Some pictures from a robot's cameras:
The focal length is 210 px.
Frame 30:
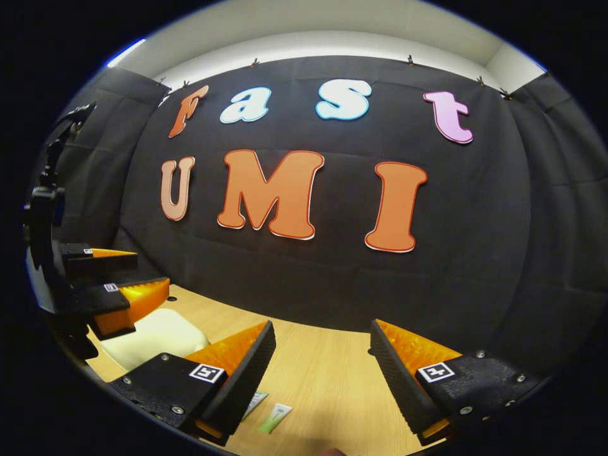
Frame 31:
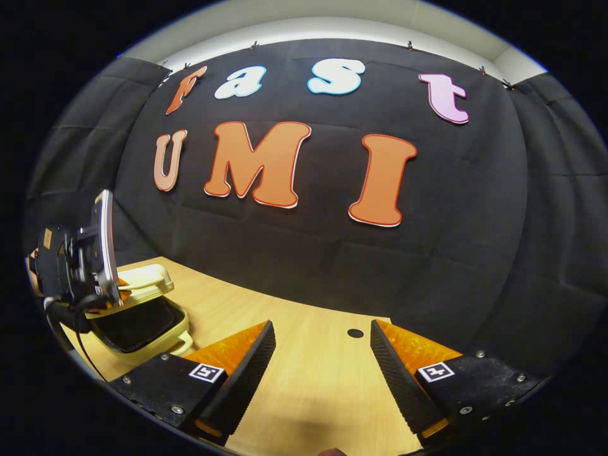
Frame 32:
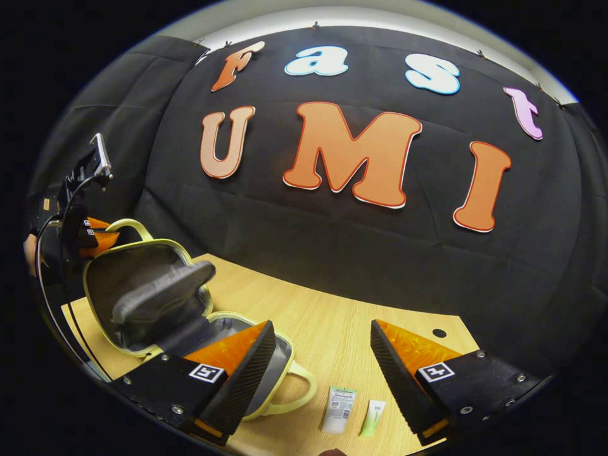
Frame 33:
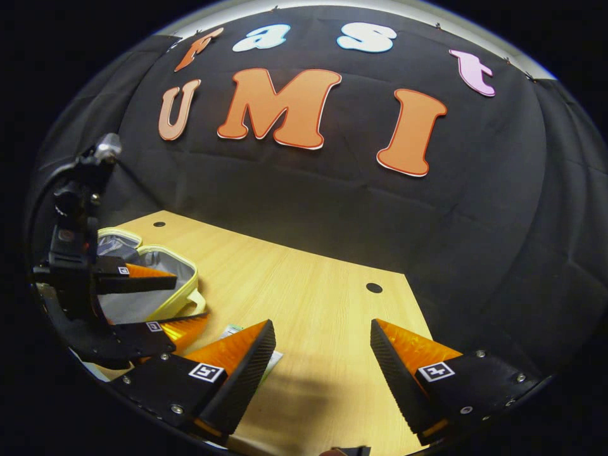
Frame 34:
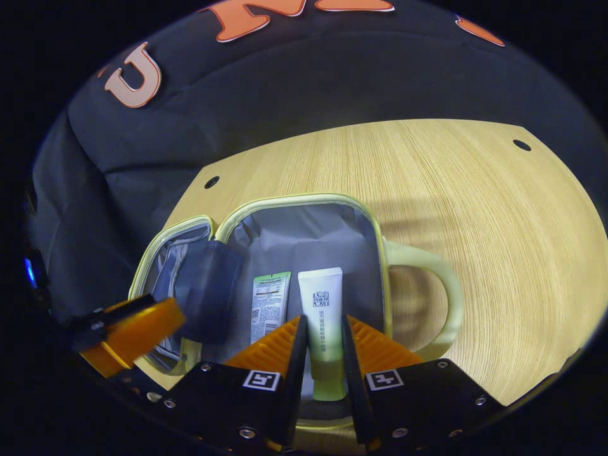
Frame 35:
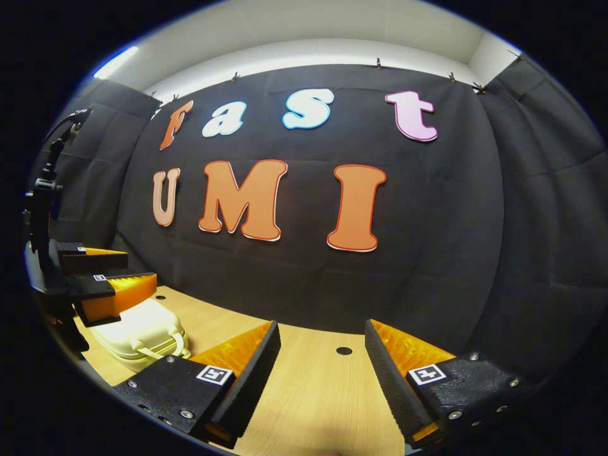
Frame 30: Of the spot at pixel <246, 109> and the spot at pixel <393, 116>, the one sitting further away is the spot at pixel <246, 109>.
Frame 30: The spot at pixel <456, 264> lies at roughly 0.505 m from the camera.
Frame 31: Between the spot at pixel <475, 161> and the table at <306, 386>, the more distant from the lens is the spot at pixel <475, 161>.
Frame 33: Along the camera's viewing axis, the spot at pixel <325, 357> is 0.297 m out.
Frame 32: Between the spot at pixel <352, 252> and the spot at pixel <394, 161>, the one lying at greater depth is the spot at pixel <352, 252>.
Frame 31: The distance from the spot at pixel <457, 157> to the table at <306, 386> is 0.792 m.
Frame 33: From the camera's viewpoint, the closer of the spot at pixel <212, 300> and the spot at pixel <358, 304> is the spot at pixel <212, 300>.
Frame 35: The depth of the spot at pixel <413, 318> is 0.558 m.
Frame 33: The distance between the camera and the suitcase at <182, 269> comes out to 0.414 m.
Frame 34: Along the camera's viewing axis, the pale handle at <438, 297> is 0.184 m out.
